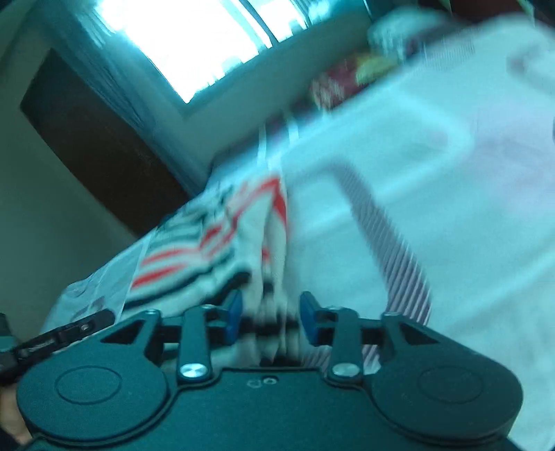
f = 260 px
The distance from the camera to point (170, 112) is six feet.
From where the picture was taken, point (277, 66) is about five feet away.
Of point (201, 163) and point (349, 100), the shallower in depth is point (349, 100).
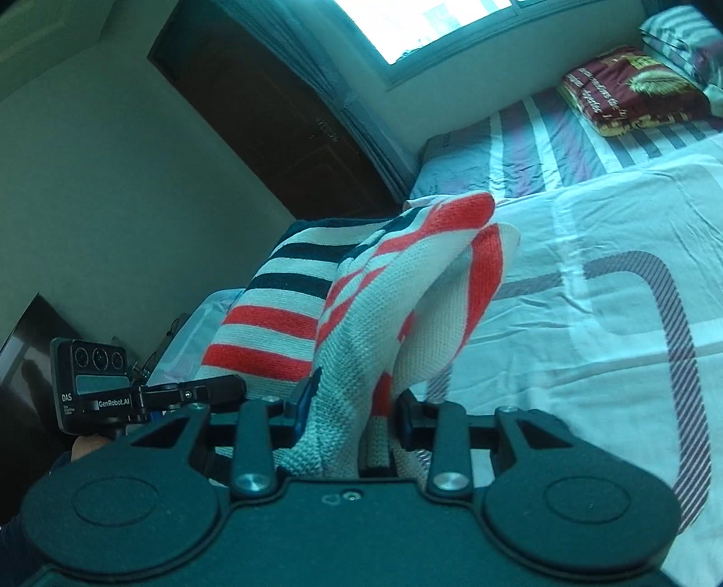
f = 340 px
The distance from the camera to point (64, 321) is four feet.
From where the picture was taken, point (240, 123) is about seven feet away.
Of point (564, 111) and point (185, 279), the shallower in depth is point (564, 111).
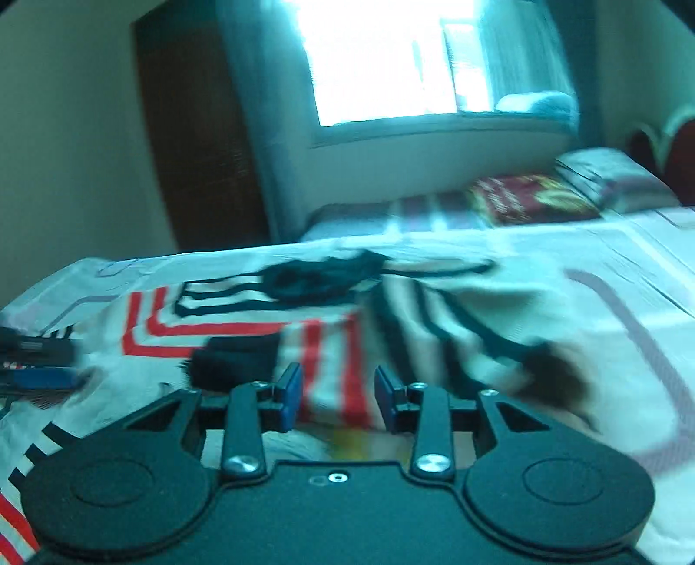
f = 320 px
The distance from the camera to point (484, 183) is five feet.
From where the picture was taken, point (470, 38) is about five feet away.
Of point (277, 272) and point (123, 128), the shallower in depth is point (277, 272).
